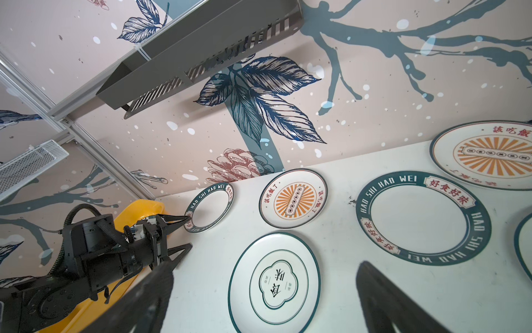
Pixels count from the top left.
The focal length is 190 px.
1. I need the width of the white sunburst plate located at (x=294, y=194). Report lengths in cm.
About 17.8 centimetres.
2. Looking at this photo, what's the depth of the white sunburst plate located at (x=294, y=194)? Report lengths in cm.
About 48.5 centimetres.
